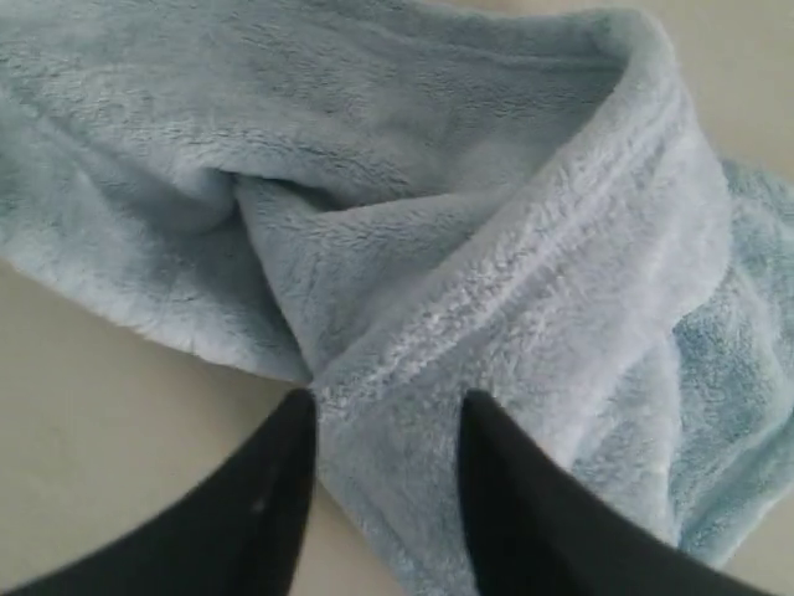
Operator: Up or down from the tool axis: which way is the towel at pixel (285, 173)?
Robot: It's up.
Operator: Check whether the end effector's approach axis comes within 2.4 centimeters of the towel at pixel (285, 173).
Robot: No.
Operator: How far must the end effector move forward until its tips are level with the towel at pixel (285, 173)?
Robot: Around 12.5 centimeters forward.
